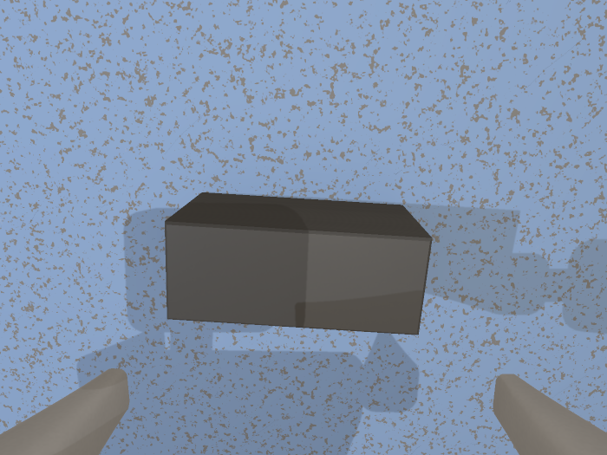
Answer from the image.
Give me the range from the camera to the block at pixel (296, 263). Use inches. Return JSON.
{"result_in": 6}
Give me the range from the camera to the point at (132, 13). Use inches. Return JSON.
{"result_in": 7}
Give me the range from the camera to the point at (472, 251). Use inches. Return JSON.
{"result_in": 8}
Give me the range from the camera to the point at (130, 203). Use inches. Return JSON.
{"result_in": 8}
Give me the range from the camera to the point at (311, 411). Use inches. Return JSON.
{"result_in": 9}
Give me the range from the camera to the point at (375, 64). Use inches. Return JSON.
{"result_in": 7}
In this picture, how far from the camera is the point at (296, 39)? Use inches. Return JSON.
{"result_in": 7}
